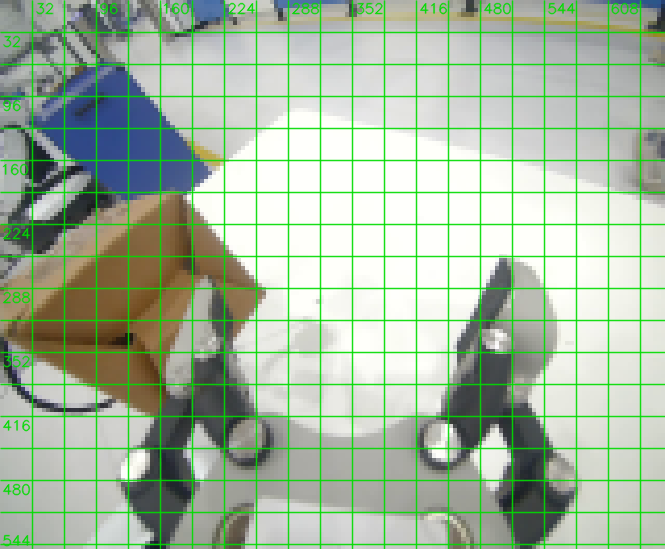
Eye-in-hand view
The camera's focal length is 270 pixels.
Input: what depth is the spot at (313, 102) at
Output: approximately 2.146 m
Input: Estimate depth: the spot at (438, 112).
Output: approximately 1.621 m
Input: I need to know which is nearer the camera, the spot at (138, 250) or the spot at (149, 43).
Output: the spot at (138, 250)
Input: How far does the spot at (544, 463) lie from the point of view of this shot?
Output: approximately 0.064 m
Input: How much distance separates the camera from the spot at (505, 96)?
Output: approximately 1.523 m
